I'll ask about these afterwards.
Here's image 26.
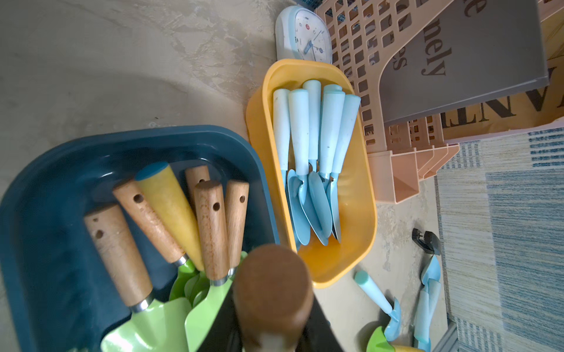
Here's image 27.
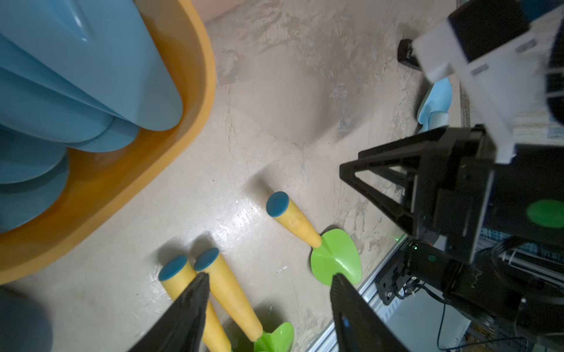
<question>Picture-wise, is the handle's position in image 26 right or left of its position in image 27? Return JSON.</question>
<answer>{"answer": "left"}</answer>
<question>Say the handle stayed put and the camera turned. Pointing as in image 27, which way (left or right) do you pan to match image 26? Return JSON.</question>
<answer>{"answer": "right"}</answer>
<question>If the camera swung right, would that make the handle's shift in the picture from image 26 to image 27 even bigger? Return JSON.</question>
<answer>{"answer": "no"}</answer>
